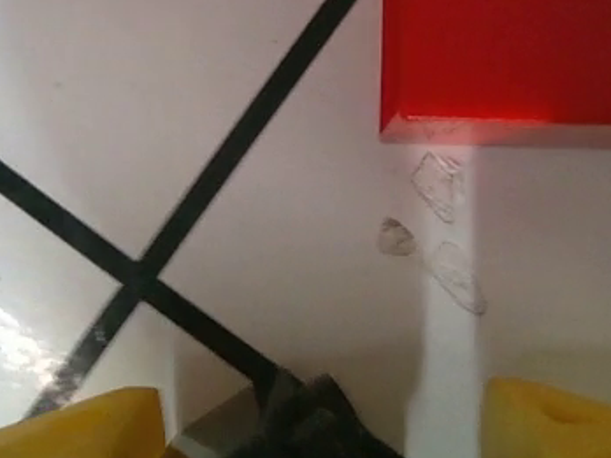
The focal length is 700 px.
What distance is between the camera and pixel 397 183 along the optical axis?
10.0 centimetres

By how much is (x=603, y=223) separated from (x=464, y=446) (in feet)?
0.122

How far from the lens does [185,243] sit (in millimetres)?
101

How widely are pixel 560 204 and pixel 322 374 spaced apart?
42 mm

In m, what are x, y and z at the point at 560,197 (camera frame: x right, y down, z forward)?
(0.037, -0.005, 0.099)

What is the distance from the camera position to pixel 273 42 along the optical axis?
0.326ft

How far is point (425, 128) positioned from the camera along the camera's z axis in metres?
0.080

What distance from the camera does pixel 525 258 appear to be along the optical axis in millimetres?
99

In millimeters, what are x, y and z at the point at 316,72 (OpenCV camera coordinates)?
(2, -23, 99)

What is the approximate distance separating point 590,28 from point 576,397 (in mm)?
43

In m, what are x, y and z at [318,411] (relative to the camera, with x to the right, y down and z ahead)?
(0.002, 0.022, 0.086)

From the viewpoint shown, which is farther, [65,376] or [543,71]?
[65,376]

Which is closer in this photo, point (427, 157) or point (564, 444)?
point (564, 444)

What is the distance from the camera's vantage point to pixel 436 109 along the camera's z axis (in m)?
0.069

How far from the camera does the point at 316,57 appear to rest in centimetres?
9.9

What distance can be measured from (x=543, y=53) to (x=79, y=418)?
6.5 centimetres

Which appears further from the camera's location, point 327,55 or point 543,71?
point 327,55

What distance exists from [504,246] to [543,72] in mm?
37

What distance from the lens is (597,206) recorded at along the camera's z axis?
9.9 centimetres

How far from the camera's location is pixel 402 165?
0.326ft

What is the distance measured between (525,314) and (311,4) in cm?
5.4
